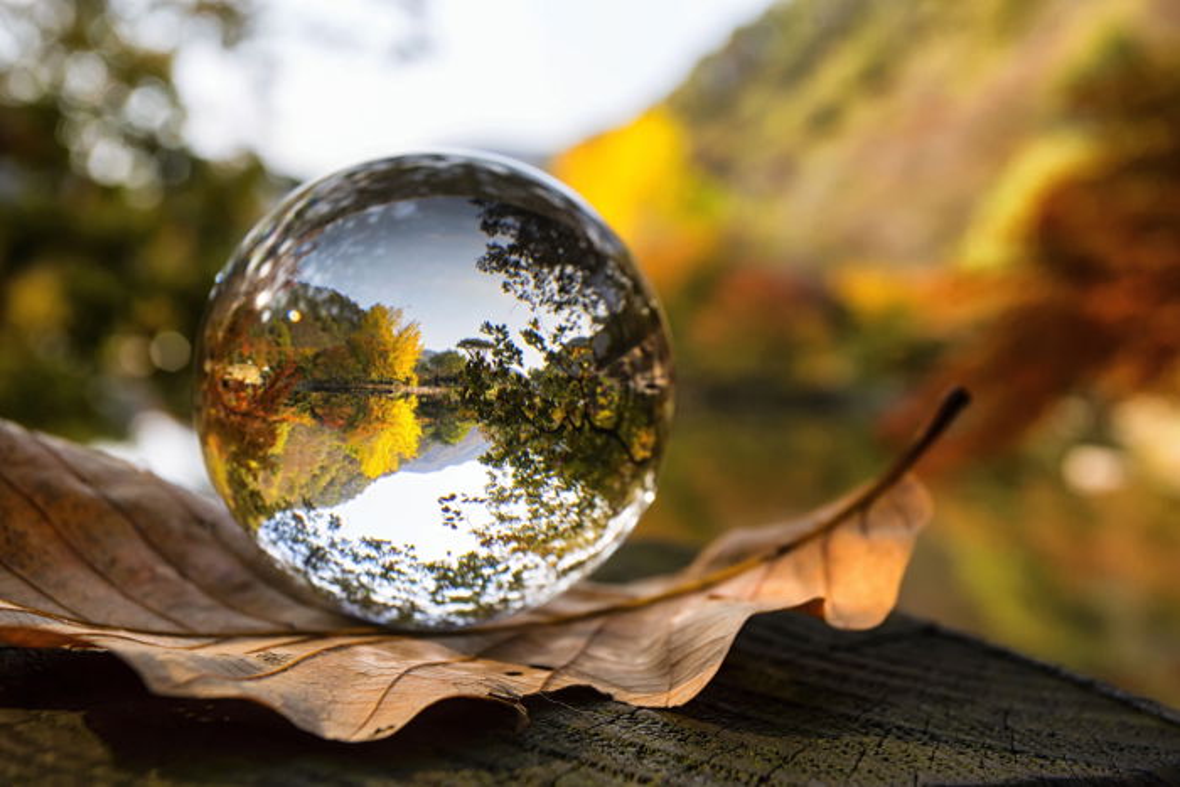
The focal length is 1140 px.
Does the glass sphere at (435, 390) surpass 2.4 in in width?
Yes

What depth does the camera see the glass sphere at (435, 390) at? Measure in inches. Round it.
7 in

